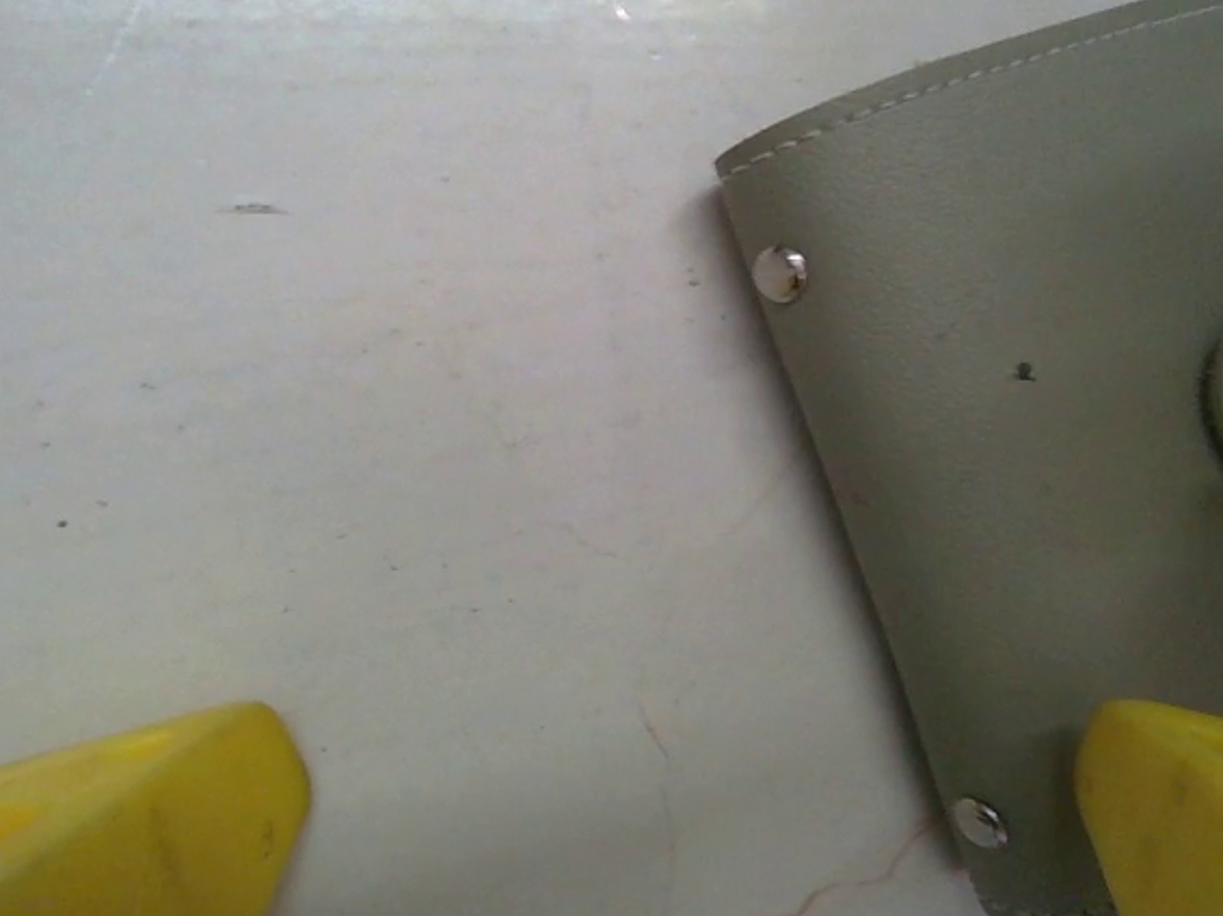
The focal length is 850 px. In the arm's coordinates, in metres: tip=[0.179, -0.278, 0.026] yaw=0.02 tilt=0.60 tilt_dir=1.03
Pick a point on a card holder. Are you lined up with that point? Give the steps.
Card holder: at (1005, 247)
Where the gripper would land if it went straight down: (641, 721)
Error right in the image ≈ 0.036 m
Error up in the image ≈ 0.055 m
Image right, in the arm's axes = (cos(yaw), sin(yaw)) = (cos(0.02), sin(0.02)) = (1.000, 0.020)
Image up, in the arm's axes = (-sin(yaw), cos(yaw)) = (-0.020, 1.000)
Move = error right · image right + error up · image up = 0.036 · (1.000, 0.020) + 0.055 · (-0.020, 1.000) = (0.035, 0.056) m
Target = tip + move = (0.179, -0.278) + (0.035, 0.056) = (0.214, -0.222) m
Distance to move = √(0.035² + 0.056²) = 0.066 m
Lined up (within 0.02 m)? 0.066 ≥ 0.02, so no
